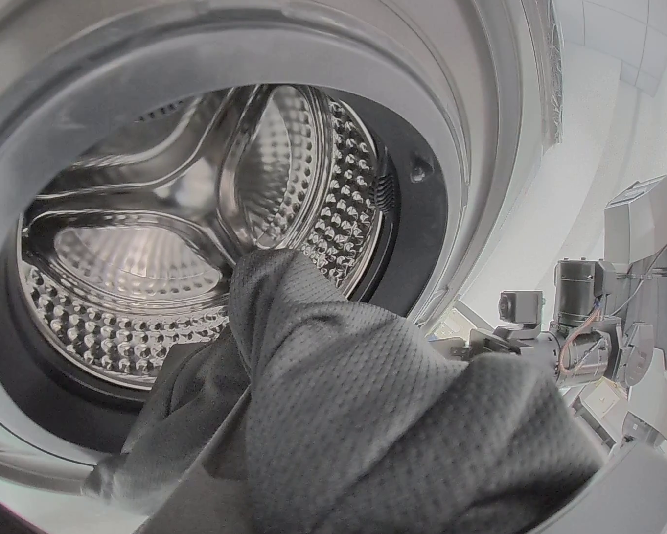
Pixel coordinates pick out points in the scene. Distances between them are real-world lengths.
What's the length of the vector from the spot at (202, 252) to the spot at (194, 218)? No need to be exact.
70 mm
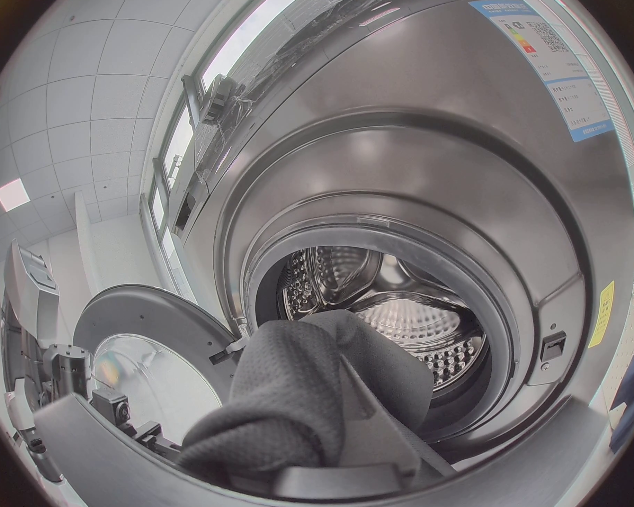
What's the length of the vector from the spot at (209, 175) to the spot at (422, 338)? No need to be exact.
571 mm
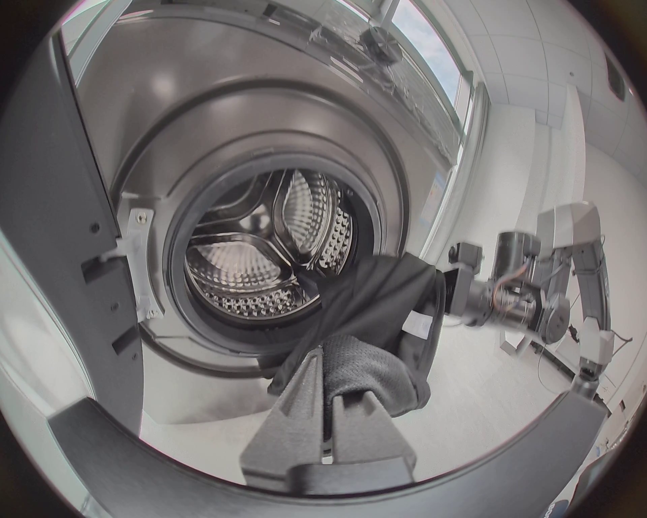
What's the length of the vector from the spot at (391, 166) to the spot at (271, 195)? No need to be exact.
313 mm
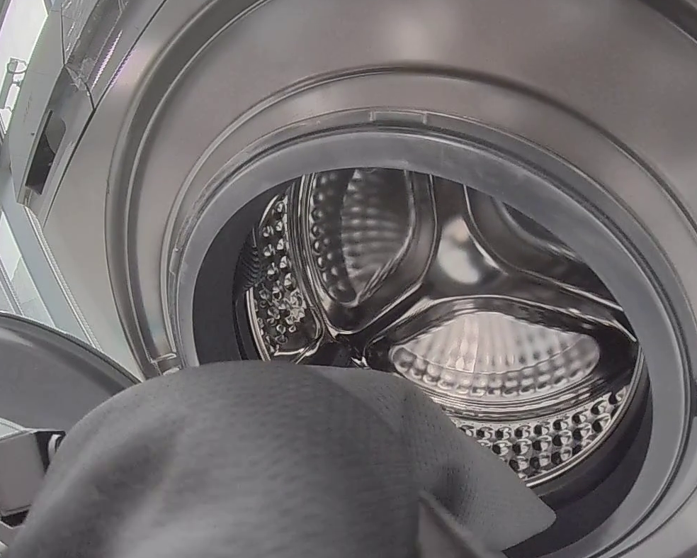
What's the length of the vector from the spot at (42, 142) to the spot at (434, 8)? No need to be exact.
311 mm
